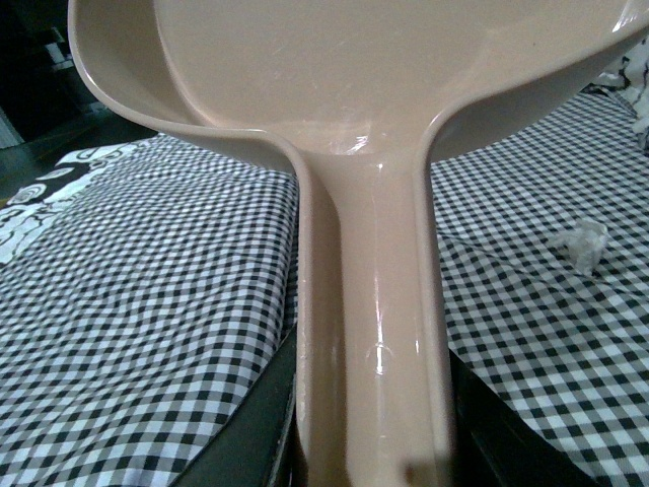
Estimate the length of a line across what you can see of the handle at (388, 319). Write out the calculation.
Physical size: about 2.8 cm
Edge pixels: (299, 321), (442, 319)
Size in the image = sqrt((442 - 299)^2 + (321 - 319)^2) = 143 px
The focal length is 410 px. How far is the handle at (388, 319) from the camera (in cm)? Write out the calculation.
Depth = focal length * physical size / size in the image = 410 * 2.8 / 143 = 8.0 cm
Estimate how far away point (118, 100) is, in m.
0.134
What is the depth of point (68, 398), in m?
0.412
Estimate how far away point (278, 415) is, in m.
0.069
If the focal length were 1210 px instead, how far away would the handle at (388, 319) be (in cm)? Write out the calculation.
Depth = focal length * physical size / size in the image = 1210 * 2.8 / 143 = 23.7 cm
